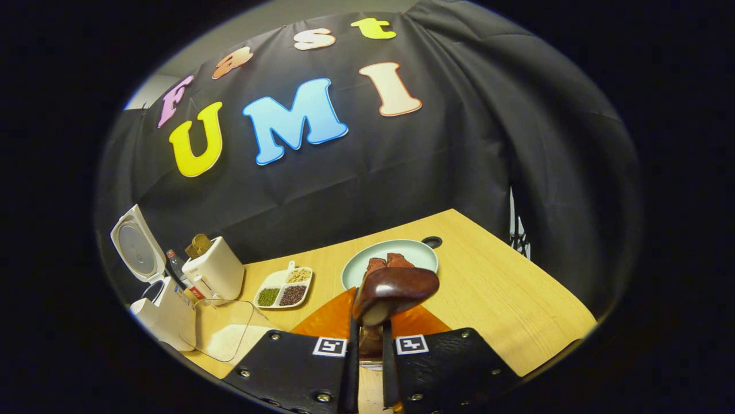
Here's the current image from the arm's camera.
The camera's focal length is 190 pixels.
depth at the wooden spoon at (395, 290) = 0.067 m
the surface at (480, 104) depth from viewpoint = 0.468 m
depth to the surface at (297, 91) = 0.492 m
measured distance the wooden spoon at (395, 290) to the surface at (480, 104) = 0.736 m
